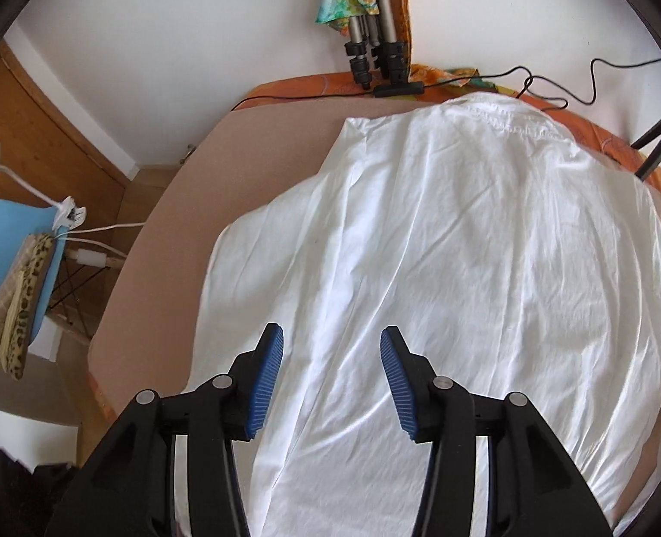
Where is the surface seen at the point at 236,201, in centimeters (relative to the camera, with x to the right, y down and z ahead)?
(-9.3, -6.7, 24.7)

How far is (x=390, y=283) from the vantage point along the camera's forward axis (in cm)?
15.9

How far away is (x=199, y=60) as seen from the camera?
39.7 centimetres

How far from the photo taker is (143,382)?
0.19m

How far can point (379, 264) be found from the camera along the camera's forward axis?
0.544ft

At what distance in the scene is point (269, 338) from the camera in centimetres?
9.9

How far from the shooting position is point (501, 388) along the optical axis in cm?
11.4

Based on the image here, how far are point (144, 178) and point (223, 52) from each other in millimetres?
1091

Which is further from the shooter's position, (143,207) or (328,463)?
(143,207)

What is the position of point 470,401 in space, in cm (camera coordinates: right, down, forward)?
(4.0, 3.8, 6.2)

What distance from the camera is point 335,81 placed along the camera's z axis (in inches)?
13.00

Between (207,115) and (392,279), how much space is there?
2.333 ft

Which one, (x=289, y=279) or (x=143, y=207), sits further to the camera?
(x=143, y=207)

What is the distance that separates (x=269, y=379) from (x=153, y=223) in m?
0.31

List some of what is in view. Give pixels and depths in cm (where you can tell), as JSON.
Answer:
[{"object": "blue chair", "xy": [4, 240]}, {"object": "black cable", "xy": [558, 98]}, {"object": "shirt", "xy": [456, 250], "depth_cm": 15.6}]

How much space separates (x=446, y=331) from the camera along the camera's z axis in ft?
0.45

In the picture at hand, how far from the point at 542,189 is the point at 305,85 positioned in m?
0.35

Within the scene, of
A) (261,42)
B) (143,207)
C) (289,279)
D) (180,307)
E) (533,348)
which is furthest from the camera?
(143,207)
